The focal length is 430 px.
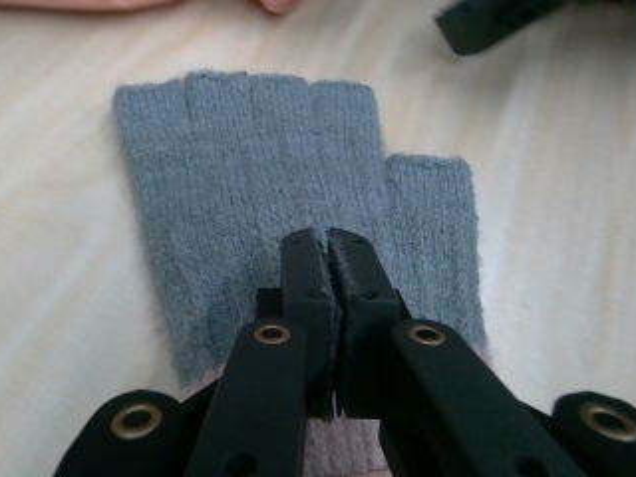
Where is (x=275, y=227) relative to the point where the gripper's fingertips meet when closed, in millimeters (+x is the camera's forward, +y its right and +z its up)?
(14, -14, 10)

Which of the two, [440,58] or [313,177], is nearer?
[313,177]

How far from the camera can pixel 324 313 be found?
79mm

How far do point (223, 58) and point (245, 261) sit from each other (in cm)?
9.6

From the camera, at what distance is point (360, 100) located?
16.8 centimetres

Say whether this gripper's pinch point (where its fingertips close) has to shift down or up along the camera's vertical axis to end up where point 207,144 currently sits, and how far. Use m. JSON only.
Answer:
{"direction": "up", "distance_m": 0.038}

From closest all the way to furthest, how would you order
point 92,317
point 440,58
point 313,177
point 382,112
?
point 92,317, point 313,177, point 382,112, point 440,58

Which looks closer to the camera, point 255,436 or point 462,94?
point 255,436

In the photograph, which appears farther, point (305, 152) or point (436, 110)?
point (436, 110)

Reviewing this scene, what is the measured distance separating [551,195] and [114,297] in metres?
0.159

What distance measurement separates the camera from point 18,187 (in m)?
0.129

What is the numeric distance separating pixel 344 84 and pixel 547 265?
9.9cm

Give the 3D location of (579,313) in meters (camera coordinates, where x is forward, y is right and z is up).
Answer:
(0.150, 0.087, -0.025)

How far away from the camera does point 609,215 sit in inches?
6.74

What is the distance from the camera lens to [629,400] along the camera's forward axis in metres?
0.141

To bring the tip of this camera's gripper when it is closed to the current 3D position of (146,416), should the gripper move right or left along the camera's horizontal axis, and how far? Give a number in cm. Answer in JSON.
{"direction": "left", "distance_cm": 2.5}

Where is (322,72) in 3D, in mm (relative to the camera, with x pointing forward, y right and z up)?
(176, 2, 68)

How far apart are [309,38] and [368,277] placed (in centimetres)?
13.6

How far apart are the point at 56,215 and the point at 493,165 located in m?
0.157

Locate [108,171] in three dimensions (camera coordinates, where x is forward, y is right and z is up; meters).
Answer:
(0.138, -0.070, 0.022)

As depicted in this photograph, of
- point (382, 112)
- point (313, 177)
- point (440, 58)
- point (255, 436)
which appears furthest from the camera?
point (440, 58)

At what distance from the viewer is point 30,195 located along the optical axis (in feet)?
0.423

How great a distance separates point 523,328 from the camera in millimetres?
144

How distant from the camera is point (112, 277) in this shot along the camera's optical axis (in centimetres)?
12.4

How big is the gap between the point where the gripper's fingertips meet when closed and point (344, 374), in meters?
0.038

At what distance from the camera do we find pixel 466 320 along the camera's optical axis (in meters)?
0.139

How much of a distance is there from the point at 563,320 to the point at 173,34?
0.179m
